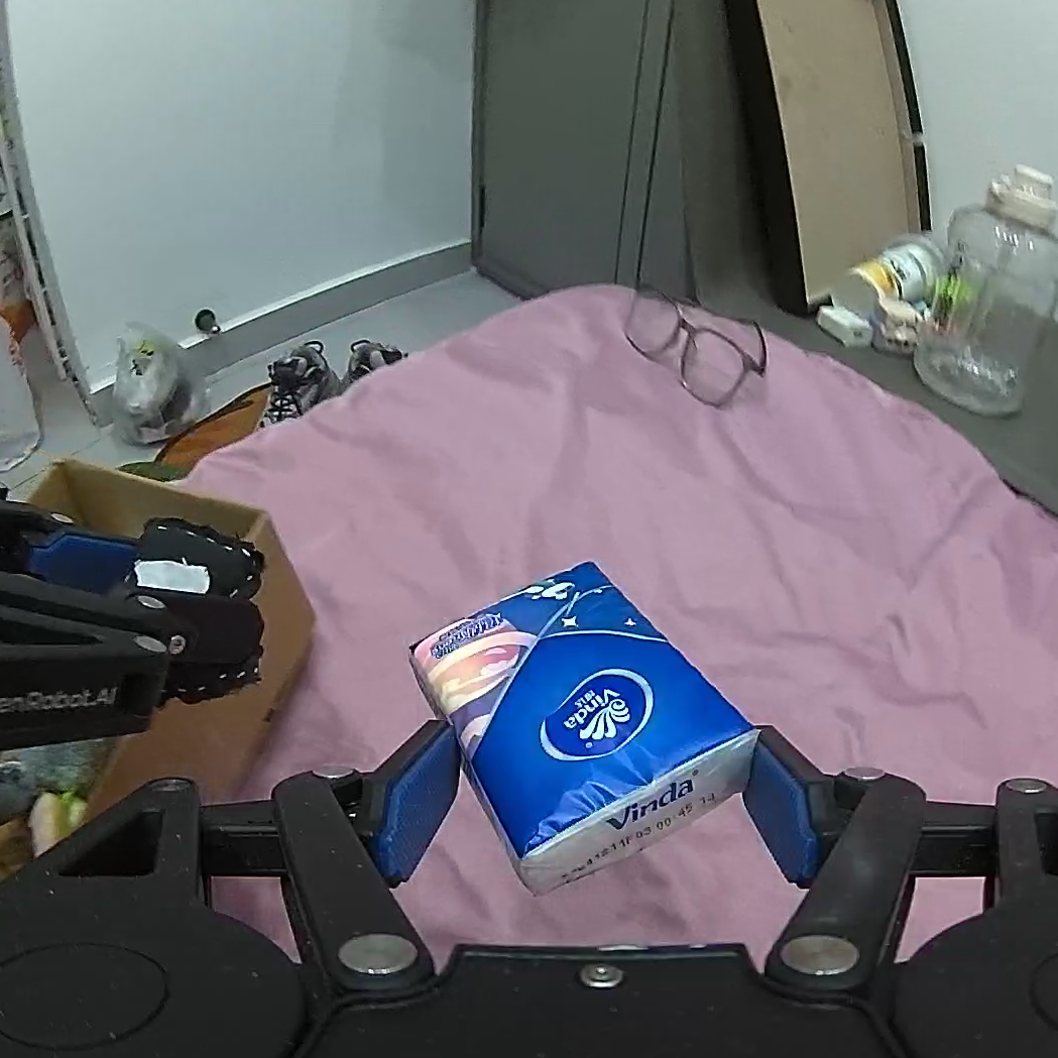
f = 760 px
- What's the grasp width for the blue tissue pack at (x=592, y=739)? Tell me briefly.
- 1.8 in wide.
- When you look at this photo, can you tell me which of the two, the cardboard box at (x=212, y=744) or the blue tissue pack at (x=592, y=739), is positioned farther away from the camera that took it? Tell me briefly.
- That would be the cardboard box.
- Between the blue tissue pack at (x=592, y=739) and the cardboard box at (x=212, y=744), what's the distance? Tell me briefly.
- Just about 9.0 in.
